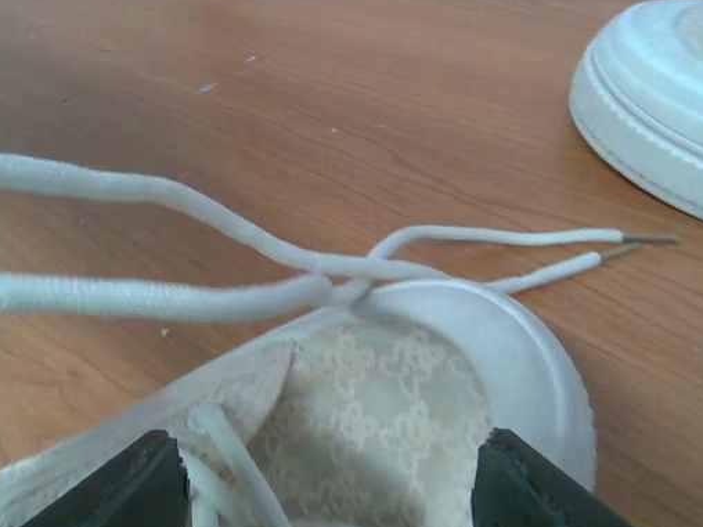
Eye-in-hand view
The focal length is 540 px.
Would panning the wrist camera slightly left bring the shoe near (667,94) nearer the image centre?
No.
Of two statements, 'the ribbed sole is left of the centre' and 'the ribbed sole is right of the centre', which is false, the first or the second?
The first.
